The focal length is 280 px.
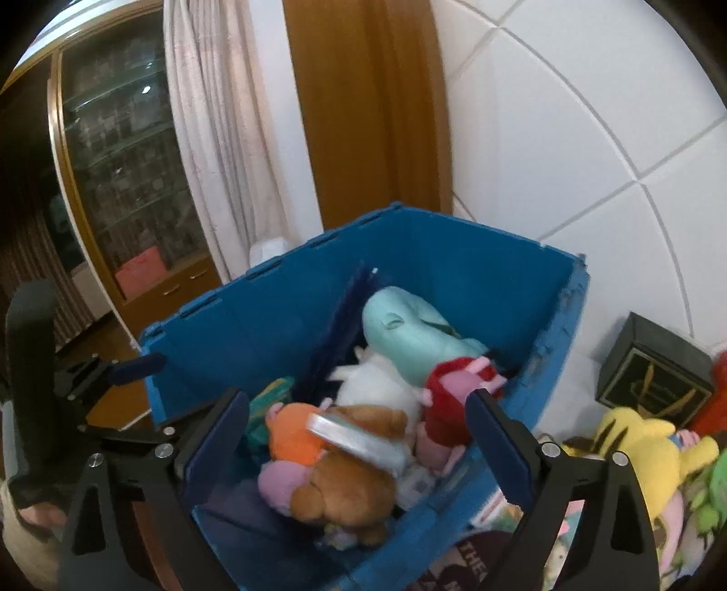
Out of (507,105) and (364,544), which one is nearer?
(364,544)

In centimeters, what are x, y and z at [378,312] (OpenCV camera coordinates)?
(3.4, 0.4, 46.0)

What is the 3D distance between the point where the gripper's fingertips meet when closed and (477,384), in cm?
25.1

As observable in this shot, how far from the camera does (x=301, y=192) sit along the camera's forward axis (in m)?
1.160

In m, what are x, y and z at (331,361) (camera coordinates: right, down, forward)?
(-0.048, 0.092, 0.498)

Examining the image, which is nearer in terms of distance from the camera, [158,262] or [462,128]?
[462,128]

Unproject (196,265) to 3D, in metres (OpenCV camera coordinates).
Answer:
(-0.798, -0.221, 1.217)

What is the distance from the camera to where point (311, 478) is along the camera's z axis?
0.270 metres

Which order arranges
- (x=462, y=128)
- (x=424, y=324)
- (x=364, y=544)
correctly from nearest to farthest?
(x=364, y=544)
(x=424, y=324)
(x=462, y=128)

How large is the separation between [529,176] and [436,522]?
62.2cm

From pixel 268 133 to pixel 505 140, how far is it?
3.572 feet

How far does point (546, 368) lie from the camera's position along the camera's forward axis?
201mm

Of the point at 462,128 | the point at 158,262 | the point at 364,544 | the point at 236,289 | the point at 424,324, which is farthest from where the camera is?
the point at 158,262

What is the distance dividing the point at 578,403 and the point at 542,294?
0.267 metres

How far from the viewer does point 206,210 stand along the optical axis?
3.376 feet

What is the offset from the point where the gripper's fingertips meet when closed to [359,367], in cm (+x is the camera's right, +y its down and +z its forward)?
(0.1, 6.6, 36.9)

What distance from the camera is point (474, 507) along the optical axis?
136 millimetres

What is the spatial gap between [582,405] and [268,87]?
1.554 m

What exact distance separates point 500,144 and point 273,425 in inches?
27.29

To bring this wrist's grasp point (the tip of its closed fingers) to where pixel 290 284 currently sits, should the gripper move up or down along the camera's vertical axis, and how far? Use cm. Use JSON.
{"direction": "up", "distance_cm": 7.9}

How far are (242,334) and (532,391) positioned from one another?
395 mm

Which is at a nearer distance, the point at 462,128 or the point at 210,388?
the point at 210,388

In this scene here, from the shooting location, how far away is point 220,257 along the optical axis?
3.855 feet

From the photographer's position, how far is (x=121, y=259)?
39.79 inches

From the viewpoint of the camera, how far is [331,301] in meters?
0.511

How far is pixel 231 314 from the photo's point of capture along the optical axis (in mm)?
393

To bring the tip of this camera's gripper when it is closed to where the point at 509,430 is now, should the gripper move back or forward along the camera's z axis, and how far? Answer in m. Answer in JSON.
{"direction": "back", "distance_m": 0.047}
